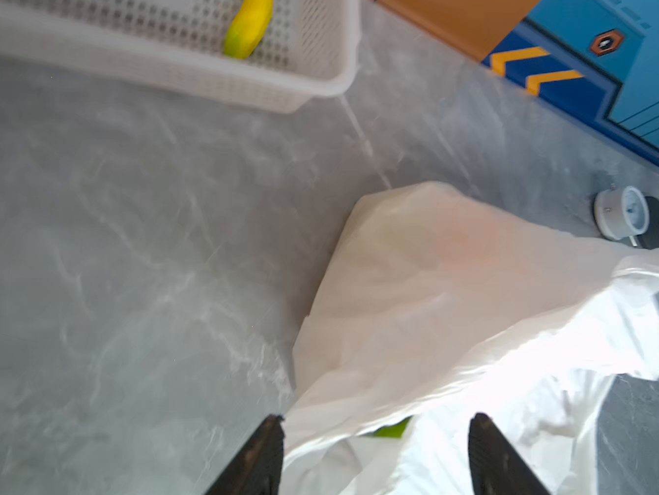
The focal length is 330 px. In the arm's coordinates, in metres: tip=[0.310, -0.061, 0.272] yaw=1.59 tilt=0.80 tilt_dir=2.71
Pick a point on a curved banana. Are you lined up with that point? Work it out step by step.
Curved banana: pixel (249, 23)
Where the gripper would land if it went straight down: (264, 362)
Offset right in the picture ≈ -0.041 m
Offset up in the picture ≈ 0.320 m
Picture right, in the arm's axes = (cos(yaw), sin(yaw)) = (cos(1.59), sin(1.59)) = (-0.019, 1.000)
Picture up, in the arm's axes = (-sin(yaw), cos(yaw)) = (-1.000, -0.019)
Move = offset right × picture right + offset up × picture up = -0.041 × (-0.019, 1.000) + 0.320 × (-1.000, -0.019) = (-0.319, -0.047) m
Target = tip + move = (0.310, -0.061) + (-0.319, -0.047) = (-0.009, -0.108) m
Length of the move = √((-0.319)² + (-0.047)²) = 0.322 m
Lined up (within 0.02 m)? 0.322 ≥ 0.02, so no
